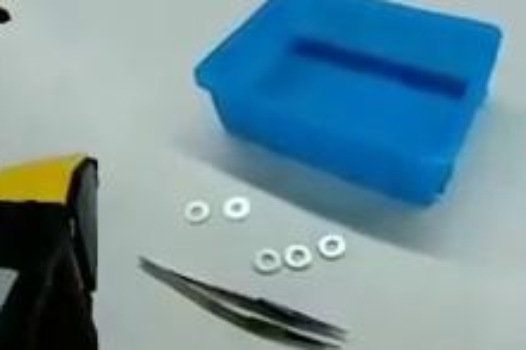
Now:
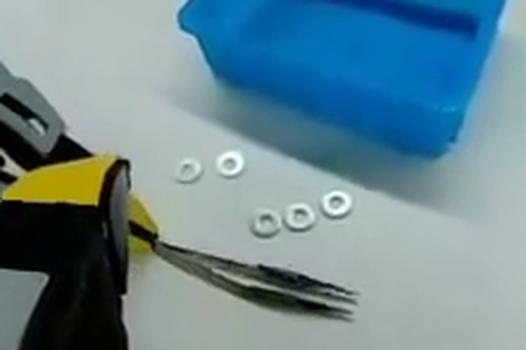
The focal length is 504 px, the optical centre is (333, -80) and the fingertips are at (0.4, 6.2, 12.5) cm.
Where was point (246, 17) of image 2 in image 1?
[257, 76]
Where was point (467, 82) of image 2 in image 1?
[456, 138]
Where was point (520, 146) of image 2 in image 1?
[506, 196]
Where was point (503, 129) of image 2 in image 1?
[490, 181]
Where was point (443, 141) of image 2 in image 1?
[433, 192]
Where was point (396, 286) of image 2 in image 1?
[385, 322]
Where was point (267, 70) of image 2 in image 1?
[274, 124]
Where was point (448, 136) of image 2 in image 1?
[437, 188]
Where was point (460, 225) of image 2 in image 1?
[449, 266]
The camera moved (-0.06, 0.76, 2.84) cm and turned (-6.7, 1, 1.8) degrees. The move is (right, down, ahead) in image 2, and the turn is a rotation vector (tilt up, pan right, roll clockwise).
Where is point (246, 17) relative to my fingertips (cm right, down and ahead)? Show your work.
Match in image 1: (257, 76)
Lens distortion: small
Corrected for the turn = (257, 76) rotated by (6.7, -1, -1.8) degrees = (254, 16)
Parallax in x = 254 - 246 = 8 px, too small to triangulate
Depth by eye ~ 32.8 cm
Right of the camera ~ -5.8 cm
Down from the camera ~ 6.5 cm
From the fingertips = (right, down, depth) - fingertips = (-5.8, 6.5, 32.8) - (0.4, 6.2, 12.5) = (-6.2, 0.3, 20.3) cm
Between the fingers? no
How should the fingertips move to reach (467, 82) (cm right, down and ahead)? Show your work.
Match in image 1: (456, 138)
Lens distortion: too large to triangulate
Depth by eye ~ 21.6 cm
Right of the camera ~ 6.1 cm
Down from the camera ~ 7.4 cm
From the fingertips = (right, down, depth) - fingertips = (6.1, 7.4, 21.6) - (0.4, 6.2, 12.5) = (5.7, 1.2, 9.1) cm
Between the fingers? no
